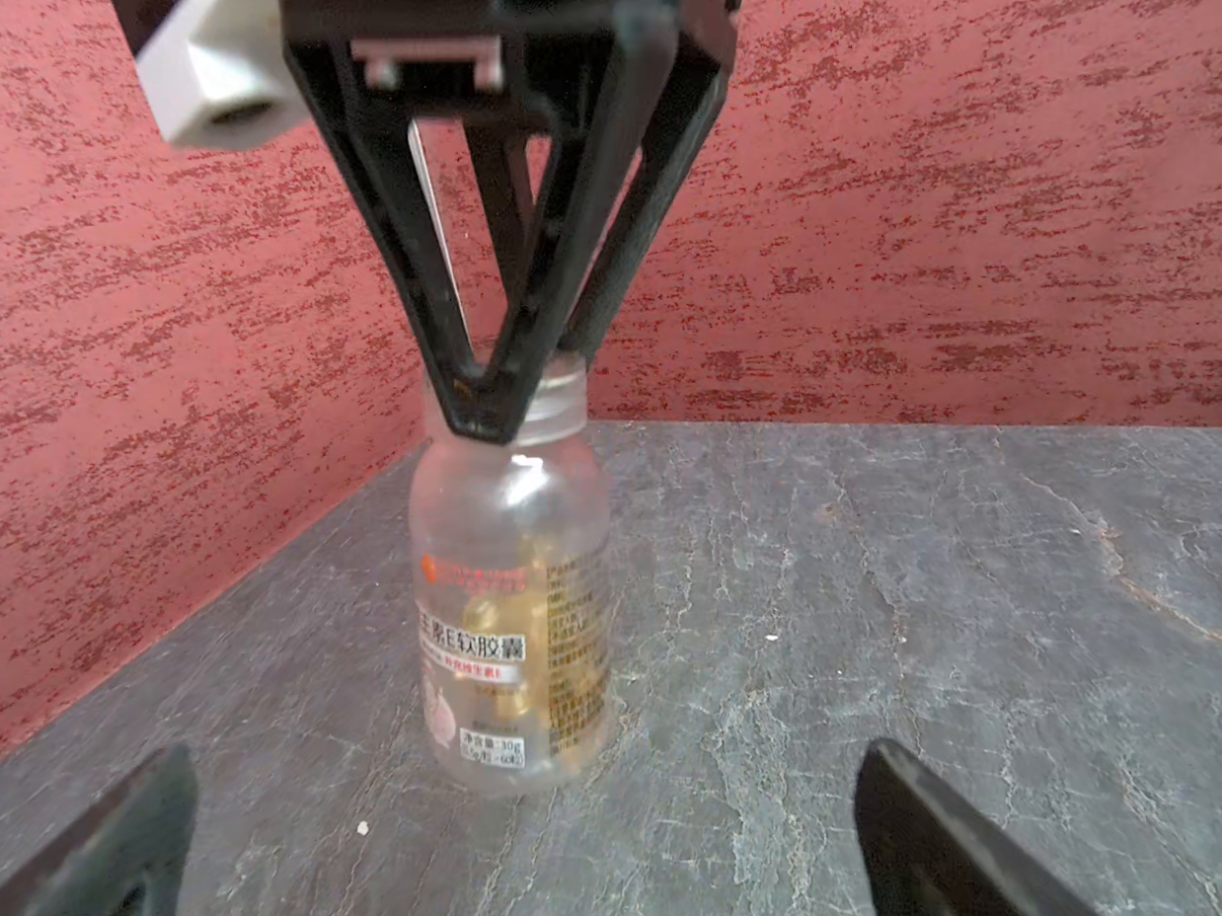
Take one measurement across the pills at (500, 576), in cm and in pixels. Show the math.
Real span ≈ 4.5 cm
Edge pixels: (414, 582), (603, 571)
Span in the image = √((603 − 414)² + (582 − 571)²) = 189 px
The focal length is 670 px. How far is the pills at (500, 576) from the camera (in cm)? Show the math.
Distance from the camera = focal length × real span ÷ span in the image = 670 × 4.5 ÷ 189 = 16.0 cm
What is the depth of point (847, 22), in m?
0.532
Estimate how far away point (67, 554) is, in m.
0.491
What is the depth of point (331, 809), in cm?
33.7
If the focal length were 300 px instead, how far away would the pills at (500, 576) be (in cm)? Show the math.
Distance from the camera = focal length × real span ÷ span in the image = 300 × 4.5 ÷ 189 = 7.1 cm
